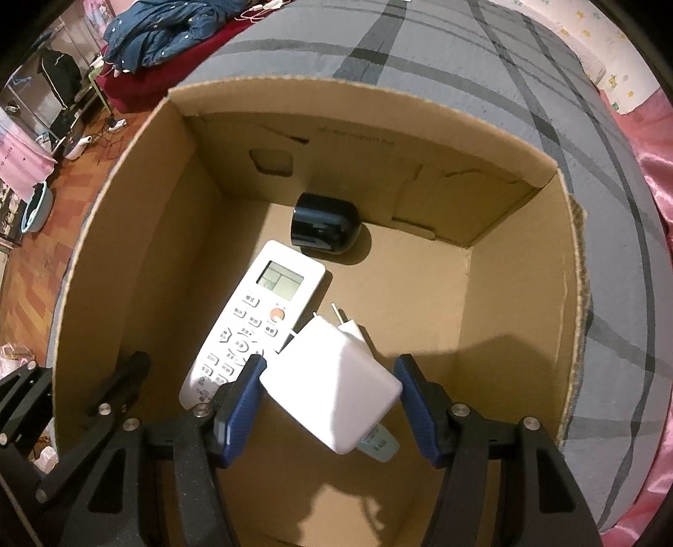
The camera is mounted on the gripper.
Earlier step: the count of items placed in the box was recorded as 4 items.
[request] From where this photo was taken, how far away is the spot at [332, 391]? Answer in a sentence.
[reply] Measured from the camera, the spot at [332, 391] is 9.8 centimetres away.
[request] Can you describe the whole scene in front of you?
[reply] An open cardboard box sits on grey bedding with dark stripes, and your gripper with blue finger pads reaches into it around a white object. A white remote control, a shiny dark object and another white item are also in the box. Beyond the bed are a reddish-brown floor, a dark blue patterned cloth on something red, and some household clutter.
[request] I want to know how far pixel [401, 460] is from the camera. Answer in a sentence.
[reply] The distance between the lens and pixel [401, 460] is 15.7 centimetres.
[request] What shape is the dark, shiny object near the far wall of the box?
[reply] Roughly cylindrical, with a rounded end
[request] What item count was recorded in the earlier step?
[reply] 4 items
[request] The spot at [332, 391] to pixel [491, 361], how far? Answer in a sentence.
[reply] In the real scene, the spot at [332, 391] and pixel [491, 361] are separated by 9.8 centimetres, point to point.
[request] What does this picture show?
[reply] Your gripper is over an open cardboard box on a bed, with a white block-like object between its fingers and a remote control and a dark object in the box.
